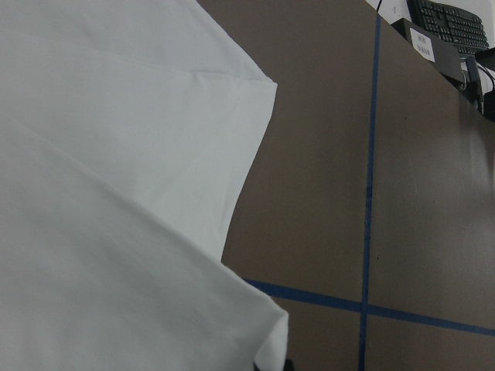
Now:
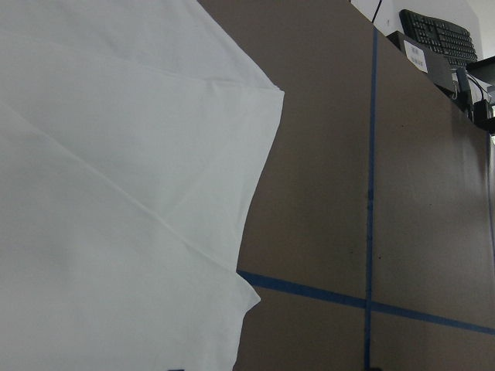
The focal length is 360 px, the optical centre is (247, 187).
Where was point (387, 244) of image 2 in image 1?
[387, 244]
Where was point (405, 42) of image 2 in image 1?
[412, 29]
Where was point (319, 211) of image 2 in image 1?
[313, 210]
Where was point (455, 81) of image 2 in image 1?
[464, 71]
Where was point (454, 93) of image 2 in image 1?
[463, 83]
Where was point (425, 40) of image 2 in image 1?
[433, 28]
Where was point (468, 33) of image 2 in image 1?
[479, 20]
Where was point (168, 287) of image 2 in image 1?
[143, 295]
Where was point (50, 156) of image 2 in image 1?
[13, 156]
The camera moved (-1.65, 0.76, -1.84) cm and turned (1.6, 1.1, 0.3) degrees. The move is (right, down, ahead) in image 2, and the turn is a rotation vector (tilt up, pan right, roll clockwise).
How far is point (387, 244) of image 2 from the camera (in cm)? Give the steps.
Match in image 1: (387, 244)
Lens distortion: small
Without the rotation = (387, 244) rotated by (-1.6, -1.1, -0.3) degrees = (380, 253)
Parallax in y = 253 - 244 = 9 px, too small to triangulate
Estimated depth ≈ 44.6 cm
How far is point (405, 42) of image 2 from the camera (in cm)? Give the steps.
Match in image 1: (412, 29)
Lens distortion: small
Without the rotation = (412, 29) rotated by (-1.6, -1.1, -0.3) degrees = (401, 41)
Parallax in x = 401 - 405 = -4 px, too small to triangulate
Estimated depth ≈ 69.1 cm
